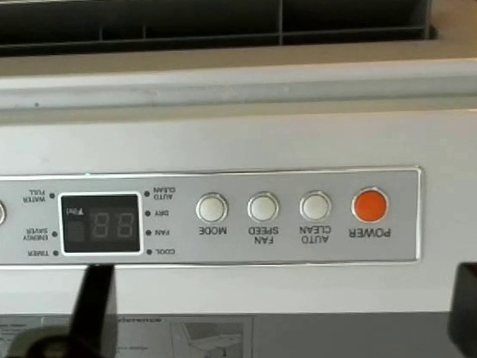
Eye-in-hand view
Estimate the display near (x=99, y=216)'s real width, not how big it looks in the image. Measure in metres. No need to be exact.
0.04 m.
